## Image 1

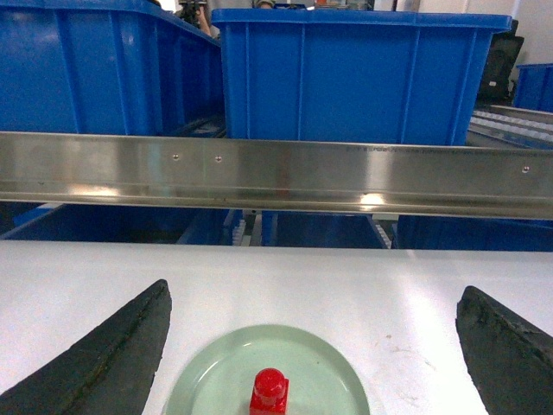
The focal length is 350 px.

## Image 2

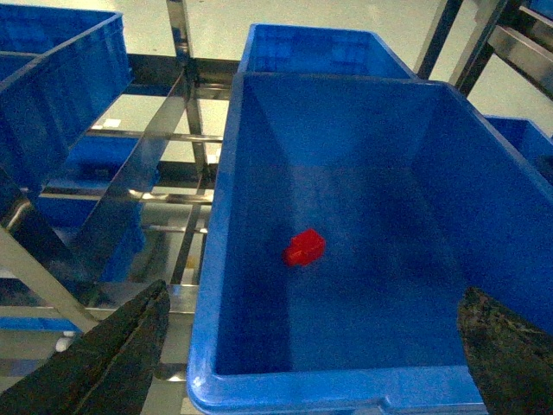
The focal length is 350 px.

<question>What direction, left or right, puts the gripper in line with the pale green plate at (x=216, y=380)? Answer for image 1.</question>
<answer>left</answer>
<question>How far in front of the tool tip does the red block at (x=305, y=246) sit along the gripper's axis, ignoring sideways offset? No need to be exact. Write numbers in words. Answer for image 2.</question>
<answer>thirty-one centimetres</answer>
